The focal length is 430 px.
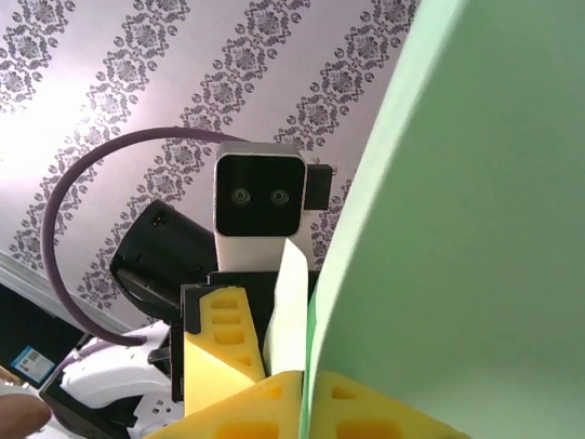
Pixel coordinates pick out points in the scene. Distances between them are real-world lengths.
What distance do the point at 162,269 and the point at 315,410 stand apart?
21.8 cm

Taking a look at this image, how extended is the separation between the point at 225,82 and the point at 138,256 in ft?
1.238

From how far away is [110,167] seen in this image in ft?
1.794

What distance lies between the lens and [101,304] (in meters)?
0.606

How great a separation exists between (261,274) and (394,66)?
1.672ft

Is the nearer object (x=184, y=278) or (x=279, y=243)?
(x=279, y=243)

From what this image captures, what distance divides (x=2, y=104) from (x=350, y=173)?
47.8 cm

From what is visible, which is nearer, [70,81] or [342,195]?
[70,81]

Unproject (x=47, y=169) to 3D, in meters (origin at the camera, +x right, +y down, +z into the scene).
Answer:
(-0.319, -0.065, 0.562)

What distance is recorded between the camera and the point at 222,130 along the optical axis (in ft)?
1.976

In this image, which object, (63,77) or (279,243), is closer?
(279,243)

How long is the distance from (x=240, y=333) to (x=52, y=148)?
0.515 m

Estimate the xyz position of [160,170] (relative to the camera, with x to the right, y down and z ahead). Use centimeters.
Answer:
(-16.9, -6.3, 55.3)

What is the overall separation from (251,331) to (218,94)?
0.486 m

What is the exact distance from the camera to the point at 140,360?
36.1 centimetres

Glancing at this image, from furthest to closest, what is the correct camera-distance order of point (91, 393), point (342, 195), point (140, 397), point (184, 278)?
point (342, 195)
point (140, 397)
point (91, 393)
point (184, 278)

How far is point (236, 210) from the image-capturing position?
0.682 ft

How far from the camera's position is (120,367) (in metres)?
0.381

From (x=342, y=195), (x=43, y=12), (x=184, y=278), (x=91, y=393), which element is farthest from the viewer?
(x=342, y=195)

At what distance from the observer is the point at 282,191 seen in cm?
21.0

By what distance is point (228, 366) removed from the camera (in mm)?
135

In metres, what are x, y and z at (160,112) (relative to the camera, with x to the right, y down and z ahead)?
(-0.173, -0.139, 0.566)

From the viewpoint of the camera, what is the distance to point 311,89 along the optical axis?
620 millimetres
